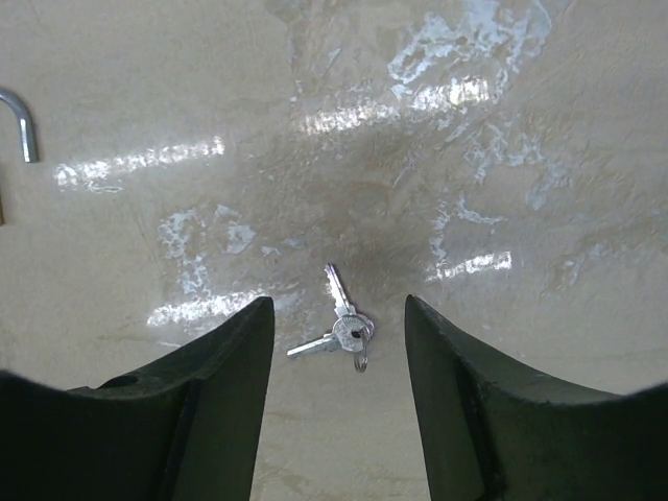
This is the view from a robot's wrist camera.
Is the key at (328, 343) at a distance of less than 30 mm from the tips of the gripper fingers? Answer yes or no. No.
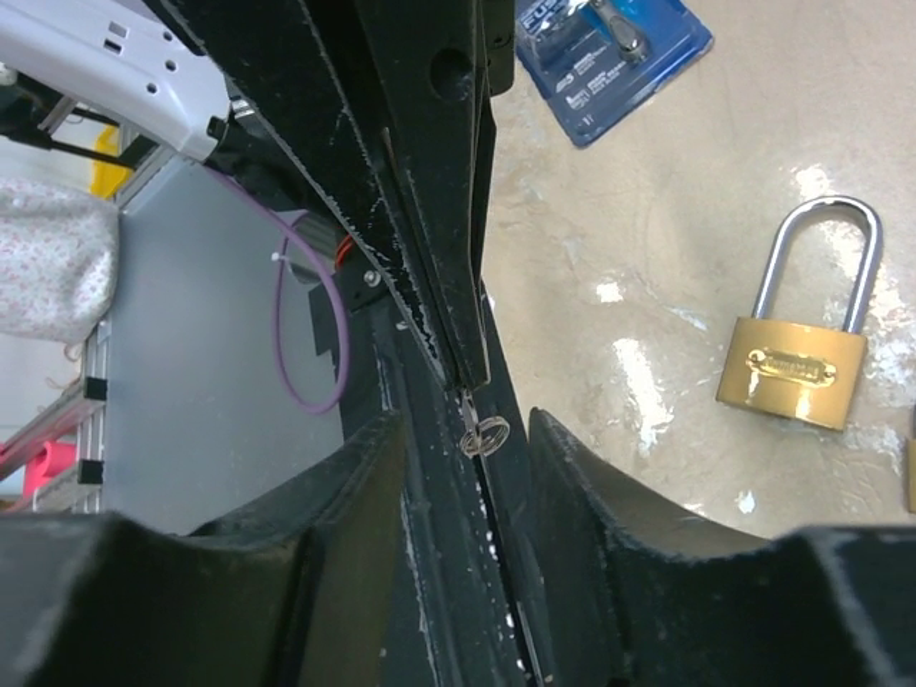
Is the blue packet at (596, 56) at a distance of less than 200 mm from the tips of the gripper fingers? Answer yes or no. No.
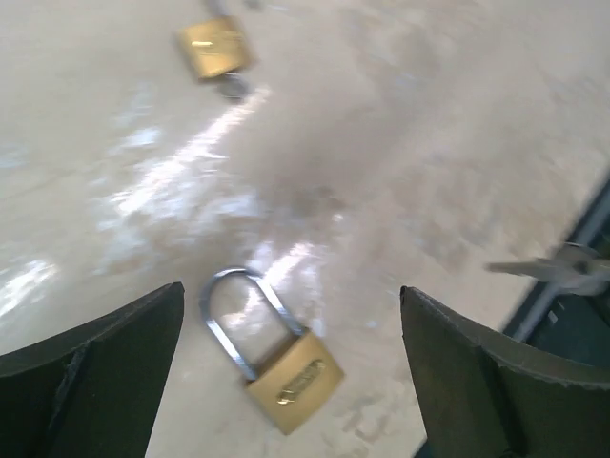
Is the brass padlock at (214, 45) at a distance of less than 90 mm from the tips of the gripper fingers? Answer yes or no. No.
